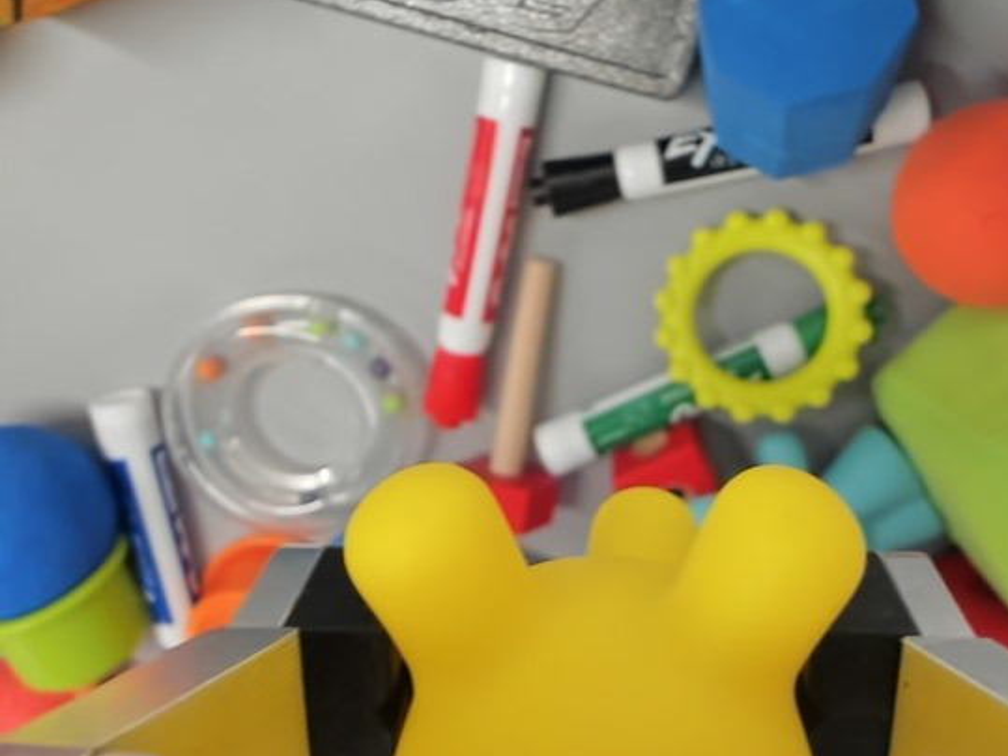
Query: Suppose the picture is shown in a mirror. Does the yellow rubber toy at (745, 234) then appear on the right?
Result: no
Query: Is the list [the yellow rubber toy, the orange ball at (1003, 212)] already sorted by image x from largest to smallest, with x growing rightward?
Result: no
Query: Where, left or right, would the orange ball be in a left-right mirrored copy of the picture?
Result: left
